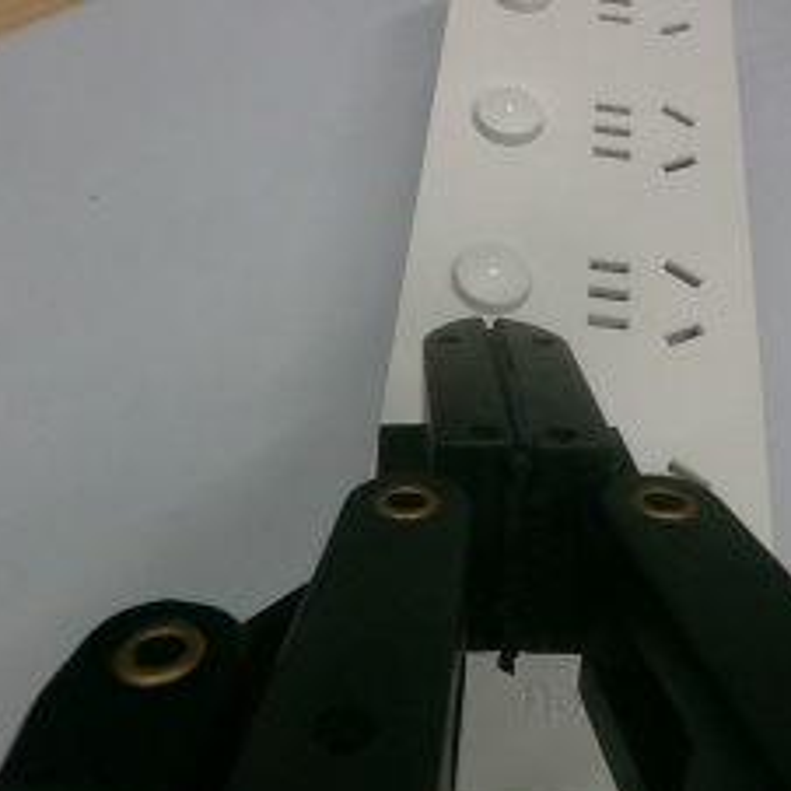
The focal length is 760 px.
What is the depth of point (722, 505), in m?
0.077
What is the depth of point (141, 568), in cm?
14.8
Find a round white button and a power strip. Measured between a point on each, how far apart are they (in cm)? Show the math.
Round white button: at (491, 274), depth ≈ 14.2 cm
Power strip: at (586, 194), depth ≈ 15.4 cm
Gap in the image plane ≈ 2.7 cm
Depth gap = 15.4 − 14.2 = 1.2 cm
Straight-line distance = √(gap in the image plane² + depth gap²) = √(2.7² + 1.2²) = 3.0 cm
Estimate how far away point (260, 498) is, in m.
0.155
